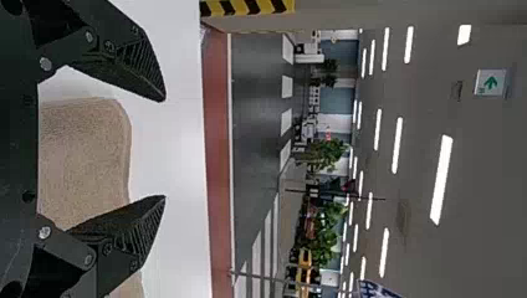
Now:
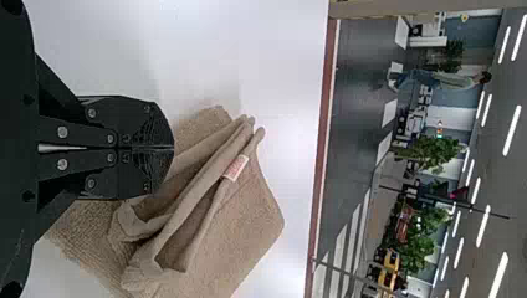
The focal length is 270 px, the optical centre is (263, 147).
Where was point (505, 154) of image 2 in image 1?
[376, 149]
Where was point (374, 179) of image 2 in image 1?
[280, 184]
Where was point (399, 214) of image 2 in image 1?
[306, 214]
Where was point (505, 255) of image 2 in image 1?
[386, 230]
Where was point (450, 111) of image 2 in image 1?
[334, 117]
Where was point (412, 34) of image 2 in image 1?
[296, 51]
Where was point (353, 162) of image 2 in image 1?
[259, 170]
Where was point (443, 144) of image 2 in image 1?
[332, 146]
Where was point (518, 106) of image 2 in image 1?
[379, 109]
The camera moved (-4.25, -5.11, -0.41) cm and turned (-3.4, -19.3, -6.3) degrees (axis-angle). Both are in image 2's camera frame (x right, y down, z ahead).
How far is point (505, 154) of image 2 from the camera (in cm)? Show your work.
Same point in image 1: (376, 149)
Lens distortion: small
With the camera's turn undone = (376, 149) rotated by (3.4, 19.3, 6.3) degrees = (506, 153)
Shift in x = 506 - 505 = 1 px, too small to triangulate
Depth ≈ 659.7 cm
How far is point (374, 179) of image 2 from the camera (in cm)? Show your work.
Same point in image 1: (280, 184)
Lens distortion: small
With the camera's turn undone = (280, 184) rotated by (3.4, 19.3, 6.3) degrees = (373, 177)
Shift in y = 177 - 179 = -2 px, too small to triangulate
Depth ≈ 639.0 cm
